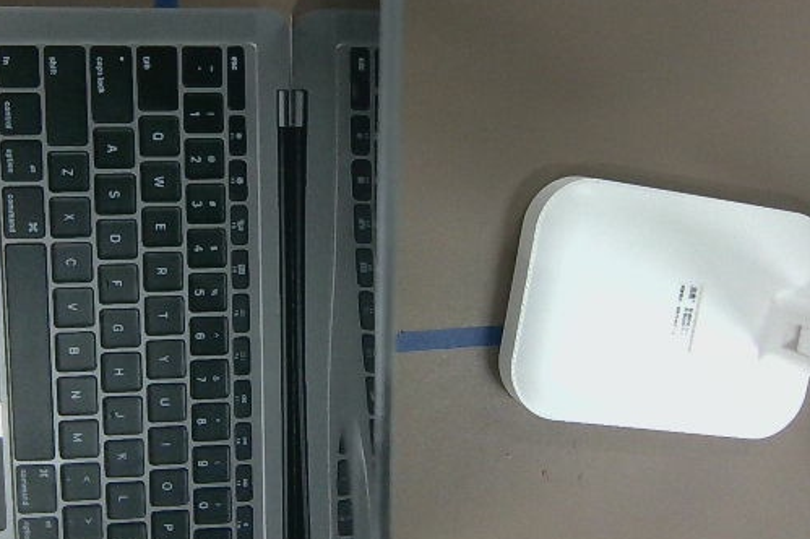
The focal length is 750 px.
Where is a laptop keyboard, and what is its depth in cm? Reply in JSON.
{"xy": [129, 206], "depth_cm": 32.5}
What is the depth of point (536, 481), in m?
0.379
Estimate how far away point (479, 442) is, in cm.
37.2
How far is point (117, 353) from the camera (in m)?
0.330
